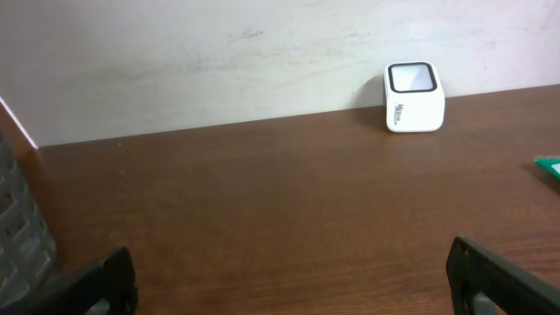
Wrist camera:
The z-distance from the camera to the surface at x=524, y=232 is 11.6 inches.
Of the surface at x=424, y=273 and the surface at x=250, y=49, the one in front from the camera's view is the surface at x=424, y=273.
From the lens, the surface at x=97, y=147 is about 24.5 inches away.
